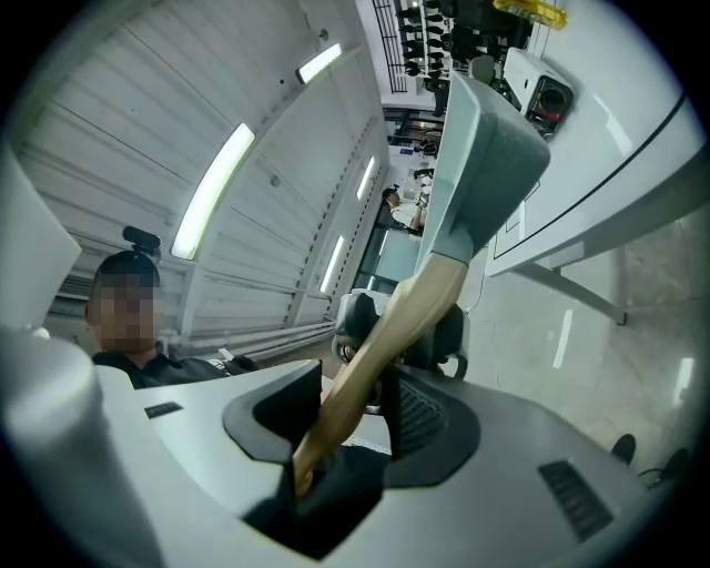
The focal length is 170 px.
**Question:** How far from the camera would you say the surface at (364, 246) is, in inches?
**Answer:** 171.1

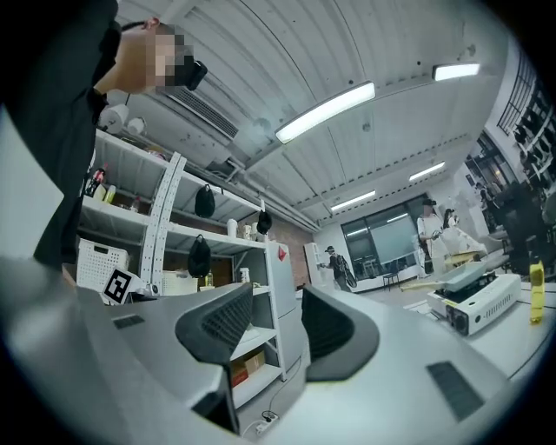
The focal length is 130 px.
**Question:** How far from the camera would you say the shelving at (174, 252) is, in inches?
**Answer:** 47.2

